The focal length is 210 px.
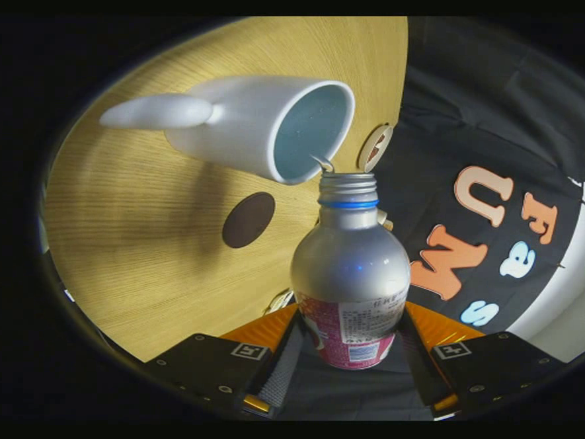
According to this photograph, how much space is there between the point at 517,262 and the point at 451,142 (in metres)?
0.77

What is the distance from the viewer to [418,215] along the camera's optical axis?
79.6cm

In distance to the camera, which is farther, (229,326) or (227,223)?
(229,326)

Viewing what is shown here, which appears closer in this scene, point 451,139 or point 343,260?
point 343,260

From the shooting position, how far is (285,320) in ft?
0.37

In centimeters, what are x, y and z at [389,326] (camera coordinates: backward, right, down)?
(-9.8, 5.1, 7.2)

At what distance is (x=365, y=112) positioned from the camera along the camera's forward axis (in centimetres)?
47.1

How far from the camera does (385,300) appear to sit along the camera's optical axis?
0.285ft

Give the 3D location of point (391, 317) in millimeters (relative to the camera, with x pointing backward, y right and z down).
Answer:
(-94, 50, 61)

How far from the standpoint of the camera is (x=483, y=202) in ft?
2.17

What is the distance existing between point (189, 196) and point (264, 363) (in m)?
0.19

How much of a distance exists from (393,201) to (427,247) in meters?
0.28

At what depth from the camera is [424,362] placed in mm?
54

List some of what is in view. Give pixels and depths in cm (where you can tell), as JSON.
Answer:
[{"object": "wooden table", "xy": [135, 265]}, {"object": "white cup", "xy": [268, 136], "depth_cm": 8.4}, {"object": "dark coaster", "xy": [248, 219], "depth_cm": 32.3}, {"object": "bottle", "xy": [350, 272], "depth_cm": 8.7}]

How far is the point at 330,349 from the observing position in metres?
0.11

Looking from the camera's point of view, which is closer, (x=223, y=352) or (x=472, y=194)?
(x=223, y=352)

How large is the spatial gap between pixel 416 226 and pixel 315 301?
86.5cm

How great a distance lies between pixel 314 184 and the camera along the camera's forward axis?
0.47m
